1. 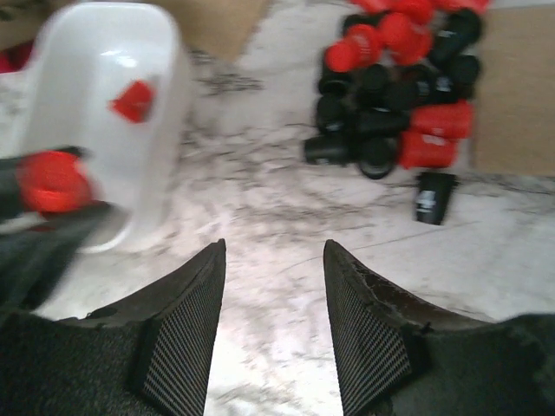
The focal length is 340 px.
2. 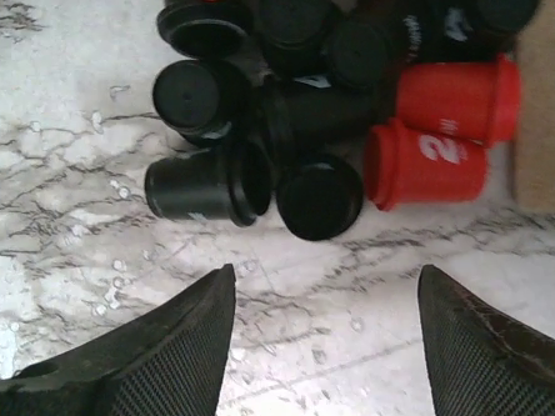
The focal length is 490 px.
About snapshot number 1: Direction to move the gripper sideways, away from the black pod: left.
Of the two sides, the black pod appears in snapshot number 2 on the right.
